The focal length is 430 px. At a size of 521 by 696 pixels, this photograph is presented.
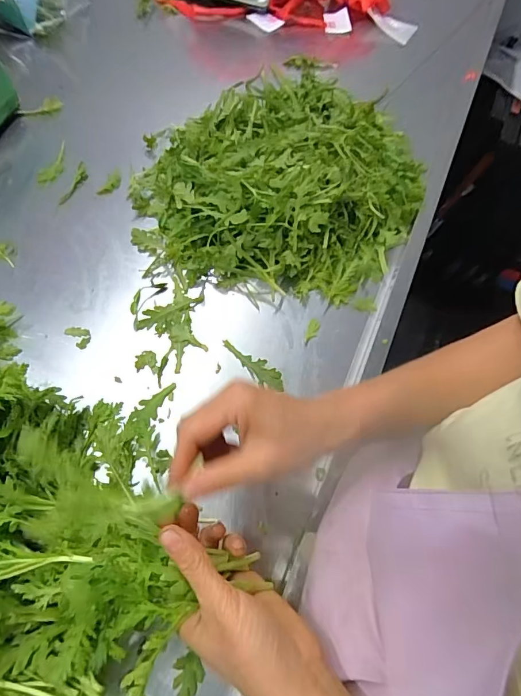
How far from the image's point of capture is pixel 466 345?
1.208 ft

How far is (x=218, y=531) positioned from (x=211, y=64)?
33.69 inches

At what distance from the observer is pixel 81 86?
75.2 centimetres

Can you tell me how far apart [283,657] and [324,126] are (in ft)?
1.99

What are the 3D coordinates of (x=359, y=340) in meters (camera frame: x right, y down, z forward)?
(0.105, -0.007, 0.506)

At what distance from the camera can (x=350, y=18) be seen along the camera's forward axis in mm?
784

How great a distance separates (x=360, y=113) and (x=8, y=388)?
0.57 m

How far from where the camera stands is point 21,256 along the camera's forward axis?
0.50m

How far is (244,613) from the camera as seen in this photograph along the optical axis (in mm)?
247

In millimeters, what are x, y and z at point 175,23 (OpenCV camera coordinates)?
(-151, -553, 746)

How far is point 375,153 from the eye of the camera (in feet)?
1.99

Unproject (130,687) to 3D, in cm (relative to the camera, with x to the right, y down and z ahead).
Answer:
(-7.3, 19.1, 22.7)

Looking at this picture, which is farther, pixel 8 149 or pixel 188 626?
pixel 8 149

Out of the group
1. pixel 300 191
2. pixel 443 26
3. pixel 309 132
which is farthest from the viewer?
pixel 443 26

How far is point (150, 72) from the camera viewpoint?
785mm

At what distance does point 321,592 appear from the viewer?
311 millimetres

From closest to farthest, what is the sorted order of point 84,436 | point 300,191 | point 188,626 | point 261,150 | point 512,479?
point 512,479, point 188,626, point 84,436, point 300,191, point 261,150

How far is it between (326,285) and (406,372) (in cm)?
21.1

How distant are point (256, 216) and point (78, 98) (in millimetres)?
507

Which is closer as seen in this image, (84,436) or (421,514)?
(421,514)

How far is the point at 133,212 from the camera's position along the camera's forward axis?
0.55 m

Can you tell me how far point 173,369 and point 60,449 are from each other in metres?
0.14

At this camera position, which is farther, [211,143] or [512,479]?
[211,143]
